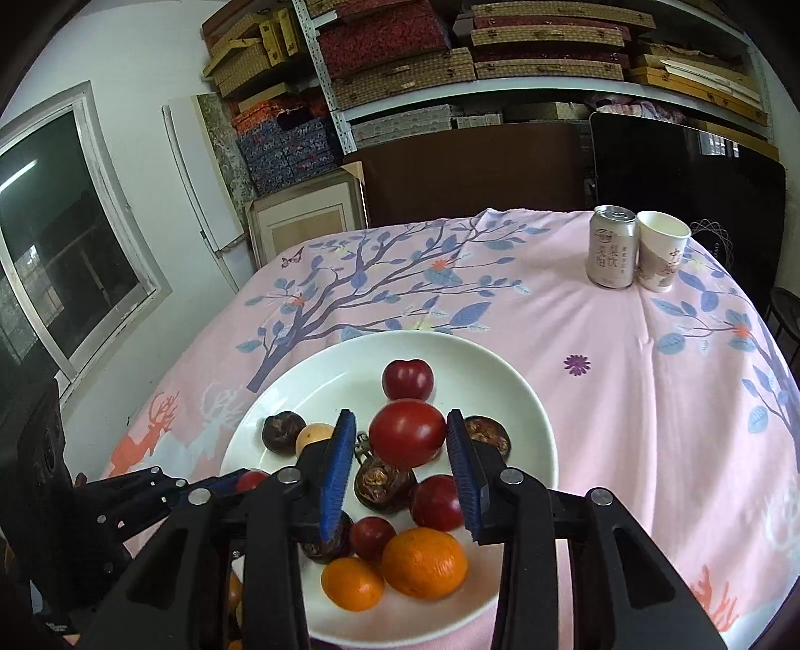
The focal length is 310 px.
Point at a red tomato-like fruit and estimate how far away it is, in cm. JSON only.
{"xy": [409, 380], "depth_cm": 23.3}
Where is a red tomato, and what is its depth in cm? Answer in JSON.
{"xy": [434, 508], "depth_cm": 15.5}
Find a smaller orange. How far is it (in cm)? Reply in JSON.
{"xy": [351, 581], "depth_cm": 13.1}
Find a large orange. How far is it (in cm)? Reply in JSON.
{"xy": [423, 565], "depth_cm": 12.3}
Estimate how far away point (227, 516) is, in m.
0.06
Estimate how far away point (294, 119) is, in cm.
115.5
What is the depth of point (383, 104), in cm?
89.2
